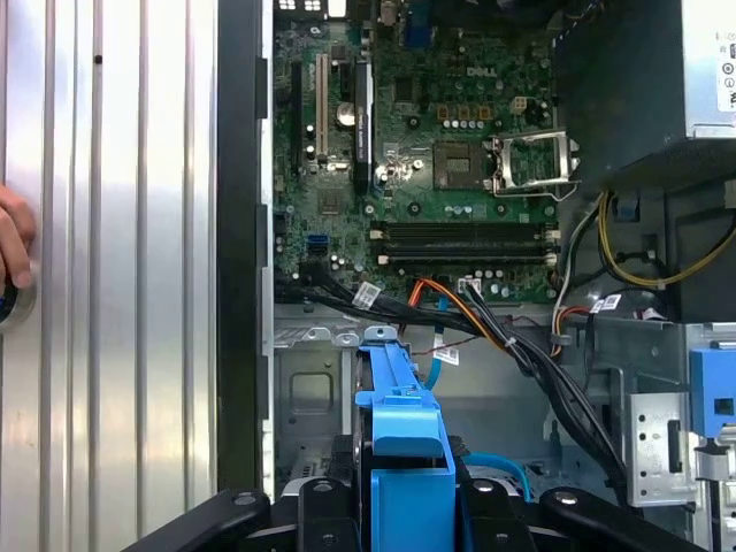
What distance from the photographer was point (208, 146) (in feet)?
1.31

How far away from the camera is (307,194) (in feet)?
1.26

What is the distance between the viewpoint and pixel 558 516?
0.10m

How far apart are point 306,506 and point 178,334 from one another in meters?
0.33

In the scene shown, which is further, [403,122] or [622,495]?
[403,122]

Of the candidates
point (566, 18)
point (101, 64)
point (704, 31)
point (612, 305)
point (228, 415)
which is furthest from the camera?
point (101, 64)

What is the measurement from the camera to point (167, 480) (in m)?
0.38

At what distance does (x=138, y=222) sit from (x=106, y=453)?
19.9 cm

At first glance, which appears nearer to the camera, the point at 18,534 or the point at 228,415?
the point at 228,415

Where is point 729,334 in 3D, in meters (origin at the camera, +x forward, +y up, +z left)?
(0.247, -0.028, -0.200)

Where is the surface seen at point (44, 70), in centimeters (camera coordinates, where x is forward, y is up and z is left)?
(39.4, 18.6, 28.2)

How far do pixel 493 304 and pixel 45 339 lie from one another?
1.258ft

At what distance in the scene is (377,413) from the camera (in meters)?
0.12

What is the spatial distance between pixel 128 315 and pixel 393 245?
0.23 meters

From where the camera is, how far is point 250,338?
0.729 feet

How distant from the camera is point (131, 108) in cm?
39.8

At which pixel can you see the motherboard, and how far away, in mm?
(437, 150), 391 mm

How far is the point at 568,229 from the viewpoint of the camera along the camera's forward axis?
15.91 inches

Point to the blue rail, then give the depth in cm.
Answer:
(403, 426), 11.7 cm
